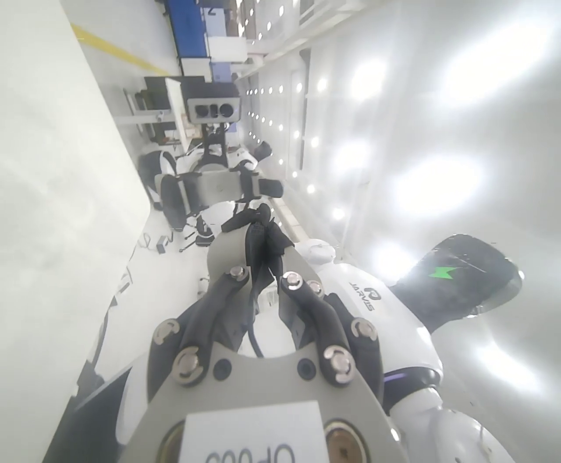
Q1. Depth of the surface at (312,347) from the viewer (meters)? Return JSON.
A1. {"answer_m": 0.07}

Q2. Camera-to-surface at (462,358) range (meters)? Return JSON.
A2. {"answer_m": 2.75}

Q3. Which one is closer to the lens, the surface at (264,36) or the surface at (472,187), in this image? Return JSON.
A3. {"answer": "surface at (472,187)"}

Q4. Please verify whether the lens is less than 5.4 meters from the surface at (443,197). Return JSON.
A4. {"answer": true}

